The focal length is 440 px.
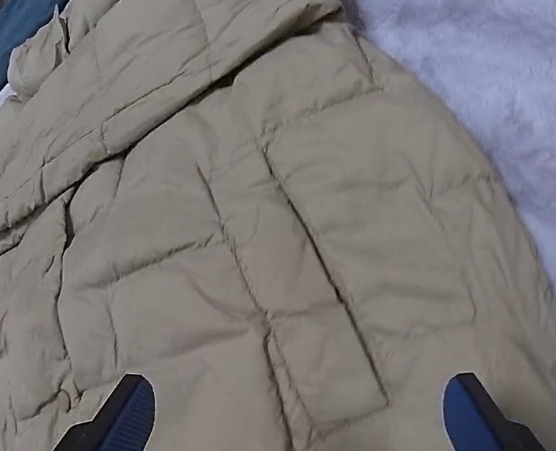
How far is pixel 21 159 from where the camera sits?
0.373 m

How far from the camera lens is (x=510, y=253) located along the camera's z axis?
0.160 meters

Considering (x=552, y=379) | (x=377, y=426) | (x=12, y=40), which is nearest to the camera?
(x=552, y=379)

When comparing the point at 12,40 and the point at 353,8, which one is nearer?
the point at 353,8

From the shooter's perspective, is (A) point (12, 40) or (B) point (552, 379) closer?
(B) point (552, 379)

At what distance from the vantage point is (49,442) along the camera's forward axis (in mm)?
245

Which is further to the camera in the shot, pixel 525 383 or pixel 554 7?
pixel 554 7

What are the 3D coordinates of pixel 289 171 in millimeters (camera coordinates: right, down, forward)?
(6, -27, 223)

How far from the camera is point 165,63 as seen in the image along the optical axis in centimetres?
28.6

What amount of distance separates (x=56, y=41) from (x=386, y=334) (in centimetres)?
43.7

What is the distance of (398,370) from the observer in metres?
0.168

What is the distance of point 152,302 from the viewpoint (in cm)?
23.0

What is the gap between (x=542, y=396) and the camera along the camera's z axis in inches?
5.18

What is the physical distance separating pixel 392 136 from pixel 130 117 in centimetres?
18.5

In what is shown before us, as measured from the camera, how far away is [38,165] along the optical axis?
342mm

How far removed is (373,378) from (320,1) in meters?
0.205

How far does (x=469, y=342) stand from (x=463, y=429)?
0.073 m

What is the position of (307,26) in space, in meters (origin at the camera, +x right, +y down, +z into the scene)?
(0.016, -0.120, 0.247)

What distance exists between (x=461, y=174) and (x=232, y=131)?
13.0 cm

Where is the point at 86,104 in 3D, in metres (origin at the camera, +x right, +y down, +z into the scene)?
(-0.154, -0.100, 0.324)

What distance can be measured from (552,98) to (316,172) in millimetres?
128

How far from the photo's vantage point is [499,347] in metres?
0.149

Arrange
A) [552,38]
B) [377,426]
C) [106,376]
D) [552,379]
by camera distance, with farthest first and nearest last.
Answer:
[106,376]
[552,38]
[377,426]
[552,379]
